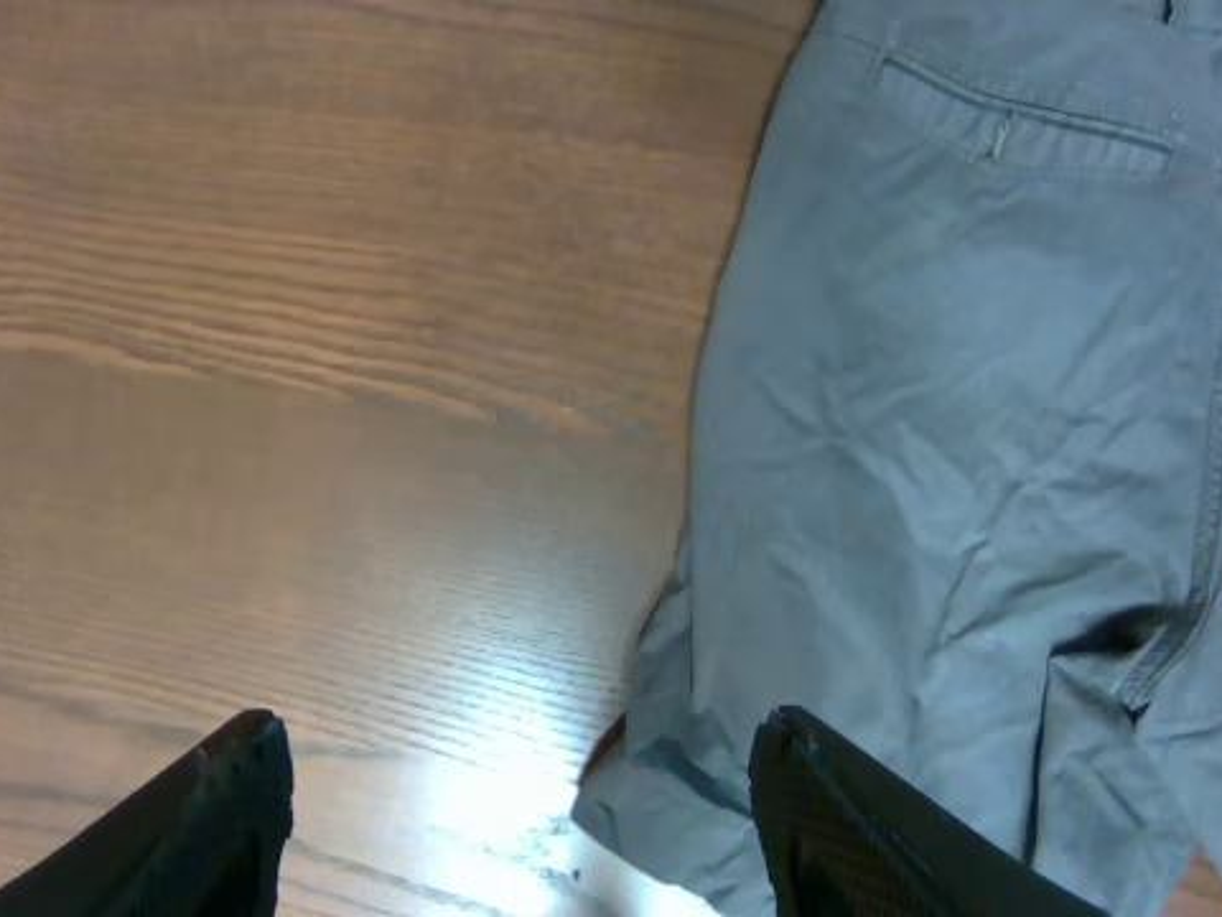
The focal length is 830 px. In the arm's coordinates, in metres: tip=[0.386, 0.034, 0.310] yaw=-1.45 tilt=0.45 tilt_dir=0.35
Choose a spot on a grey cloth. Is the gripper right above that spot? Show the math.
Grey cloth: pixel (1006, 559)
Spot straight below the gripper: (591, 516)
Error right in the picture ≈ 0.199 m
Error up in the picture ≈ -0.015 m
Picture right, in the arm's axes = (cos(yaw), sin(yaw)) = (cos(-1.45), sin(-1.45)) = (0.121, -0.993)
Picture up, in the arm's axes = (-sin(yaw), cos(yaw)) = (0.993, 0.121)
Move = error right × picture right + error up × picture up = 0.199 × (0.121, -0.993) + (-0.015) × (0.993, 0.121) = (0.009, -0.199) m
Goal = tip + move = (0.386, 0.034) + (0.009, -0.199) = (0.395, -0.165) m
Length of the move = √(0.009² + (-0.199)²) = 0.199 m
Lined up (within 0.02 m)? 0.199 ≥ 0.02, so no
